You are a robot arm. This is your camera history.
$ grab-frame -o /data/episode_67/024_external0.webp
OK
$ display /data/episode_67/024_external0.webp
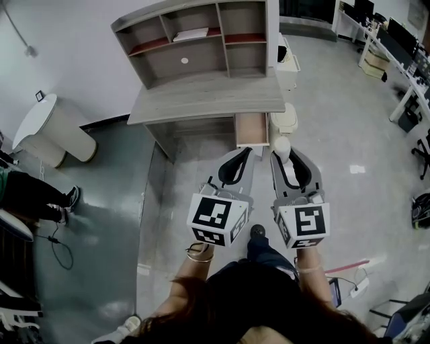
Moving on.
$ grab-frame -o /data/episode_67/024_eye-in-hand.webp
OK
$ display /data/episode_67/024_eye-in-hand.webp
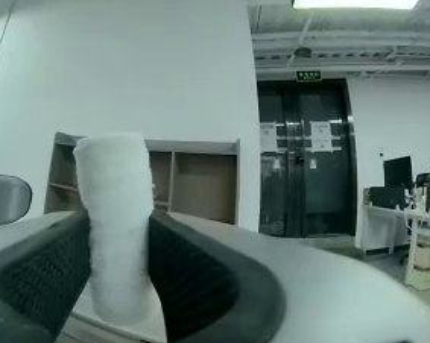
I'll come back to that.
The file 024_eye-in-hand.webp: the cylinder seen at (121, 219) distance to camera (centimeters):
10
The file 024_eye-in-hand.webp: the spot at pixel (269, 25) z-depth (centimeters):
251
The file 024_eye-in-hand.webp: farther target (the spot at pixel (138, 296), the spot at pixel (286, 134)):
spot at pixel (286, 134)
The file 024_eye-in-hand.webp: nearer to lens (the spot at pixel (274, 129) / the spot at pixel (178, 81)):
spot at pixel (178, 81)
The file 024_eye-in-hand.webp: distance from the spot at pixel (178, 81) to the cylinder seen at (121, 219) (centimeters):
107
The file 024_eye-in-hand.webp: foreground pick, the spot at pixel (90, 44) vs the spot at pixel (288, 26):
spot at pixel (90, 44)
